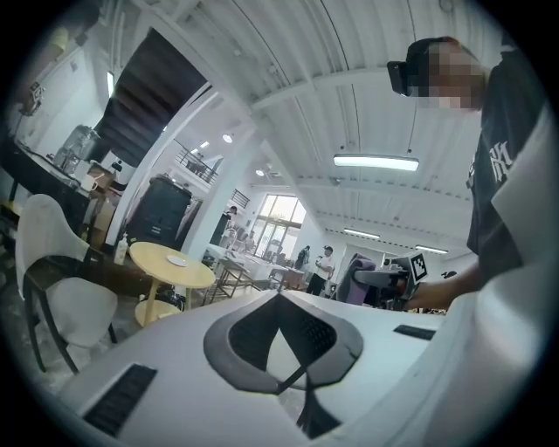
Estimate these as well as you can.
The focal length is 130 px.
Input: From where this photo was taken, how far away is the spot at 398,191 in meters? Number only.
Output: 1.96
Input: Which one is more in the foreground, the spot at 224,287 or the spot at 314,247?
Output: spot at 224,287
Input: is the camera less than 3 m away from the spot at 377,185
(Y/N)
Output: Y.
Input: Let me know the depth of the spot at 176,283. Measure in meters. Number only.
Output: 0.49
